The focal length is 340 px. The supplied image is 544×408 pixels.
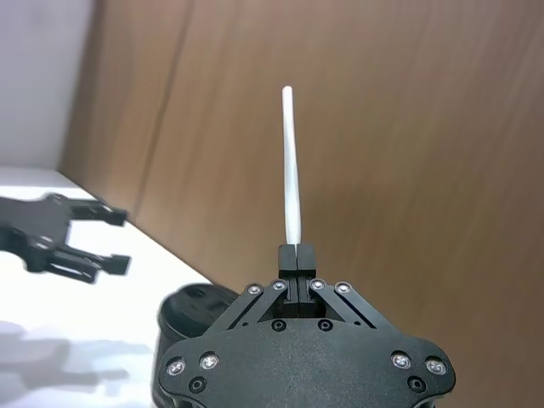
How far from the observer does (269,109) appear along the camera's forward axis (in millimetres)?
616

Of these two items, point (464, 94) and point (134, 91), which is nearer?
point (464, 94)

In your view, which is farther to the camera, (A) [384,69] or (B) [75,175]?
(B) [75,175]

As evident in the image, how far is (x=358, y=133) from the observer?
1.685 ft

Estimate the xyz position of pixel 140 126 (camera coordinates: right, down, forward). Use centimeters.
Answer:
(-35.4, -20.6, 88.5)

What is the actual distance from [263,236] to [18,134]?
0.953 meters

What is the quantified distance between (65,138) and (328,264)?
3.578 ft

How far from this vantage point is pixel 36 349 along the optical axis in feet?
1.147

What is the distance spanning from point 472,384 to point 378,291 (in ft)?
0.517

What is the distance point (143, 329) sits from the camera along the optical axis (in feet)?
1.439

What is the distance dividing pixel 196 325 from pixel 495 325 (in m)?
0.367

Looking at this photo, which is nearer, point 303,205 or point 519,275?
point 519,275

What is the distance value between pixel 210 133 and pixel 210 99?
0.074 metres

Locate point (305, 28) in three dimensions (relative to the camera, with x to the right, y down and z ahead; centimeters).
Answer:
(5.5, -30.0, 56.9)

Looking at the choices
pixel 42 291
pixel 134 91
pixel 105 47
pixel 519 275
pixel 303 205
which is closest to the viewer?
pixel 519 275

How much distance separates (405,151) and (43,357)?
1.648 ft

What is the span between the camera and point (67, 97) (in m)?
1.147

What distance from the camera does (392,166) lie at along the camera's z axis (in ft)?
1.587

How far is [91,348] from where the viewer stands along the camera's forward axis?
37.5cm

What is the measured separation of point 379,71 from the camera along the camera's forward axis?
1.618 ft

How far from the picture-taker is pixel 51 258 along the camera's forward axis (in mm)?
262

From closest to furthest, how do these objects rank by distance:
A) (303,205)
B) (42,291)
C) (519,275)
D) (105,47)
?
(519,275) < (42,291) < (303,205) < (105,47)

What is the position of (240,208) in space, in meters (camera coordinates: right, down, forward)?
(-0.066, 0.010, 0.656)
